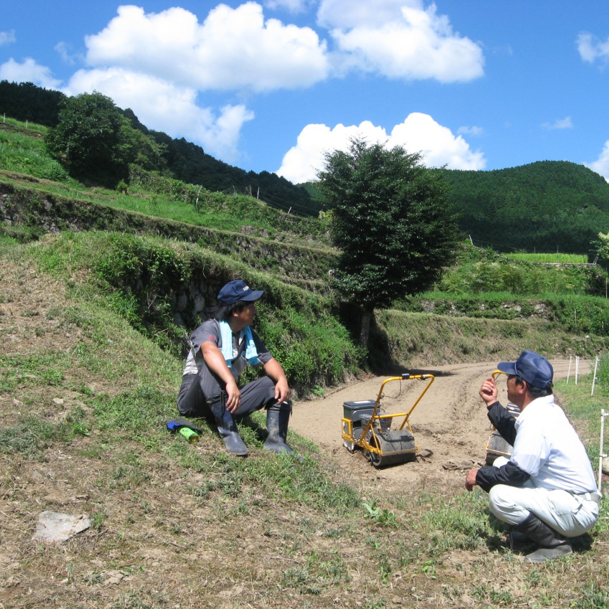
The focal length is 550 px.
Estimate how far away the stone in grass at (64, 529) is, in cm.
333.2
